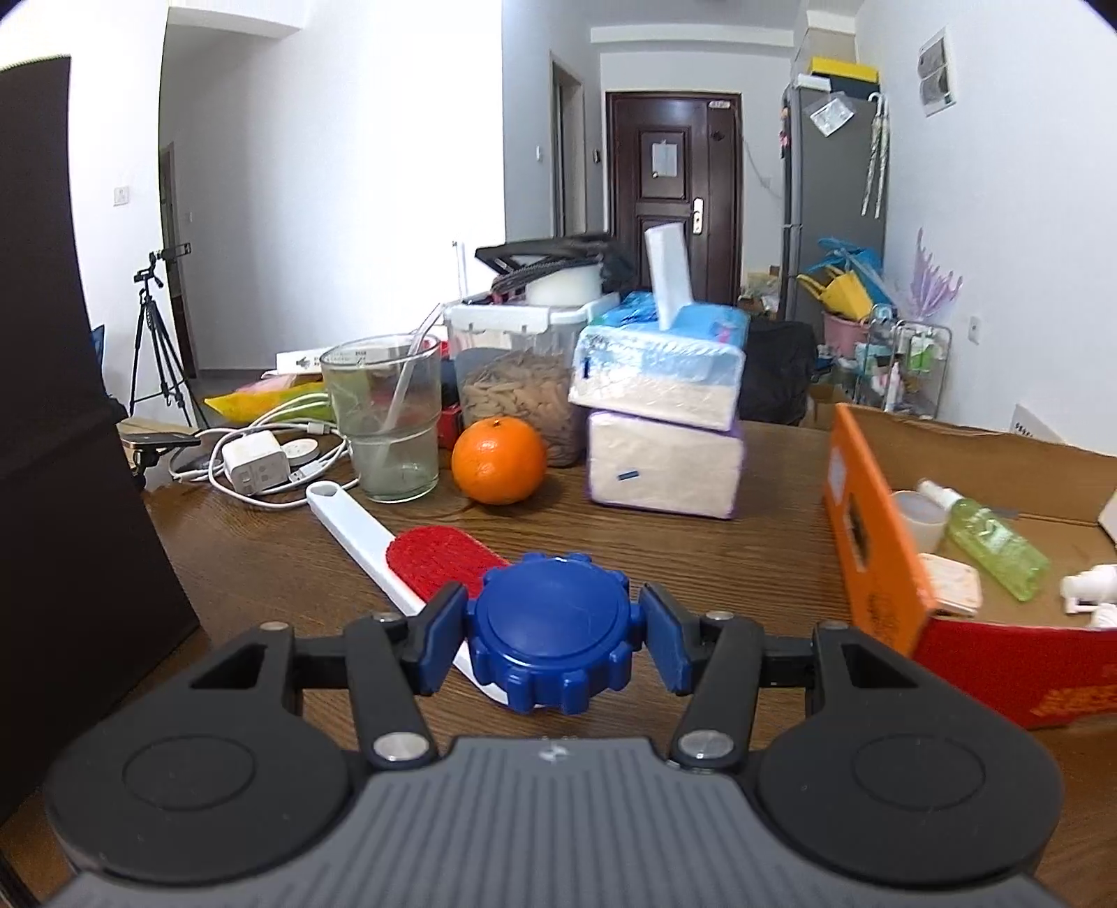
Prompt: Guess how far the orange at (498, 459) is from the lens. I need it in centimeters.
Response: ~33.6 centimeters

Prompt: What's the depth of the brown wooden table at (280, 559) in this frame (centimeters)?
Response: ~30.1 centimeters

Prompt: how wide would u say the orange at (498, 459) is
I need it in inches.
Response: ~2.5 inches

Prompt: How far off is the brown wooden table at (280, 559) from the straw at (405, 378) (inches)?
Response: ~5.7 inches

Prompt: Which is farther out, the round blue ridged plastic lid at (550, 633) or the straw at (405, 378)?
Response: The straw

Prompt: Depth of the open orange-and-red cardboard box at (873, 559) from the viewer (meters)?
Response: ~0.217 meters

